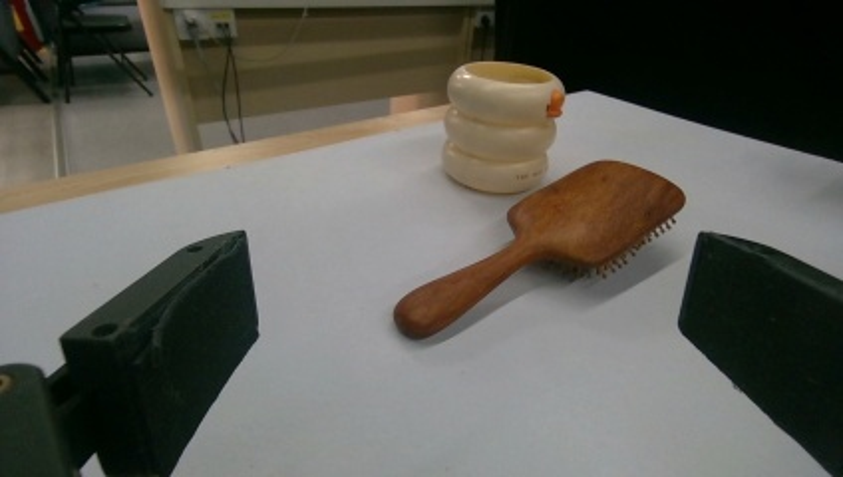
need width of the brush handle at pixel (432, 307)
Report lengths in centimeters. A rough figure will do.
Approximately 2 centimeters.

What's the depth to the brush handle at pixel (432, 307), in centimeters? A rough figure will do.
Its depth is about 25 centimeters.

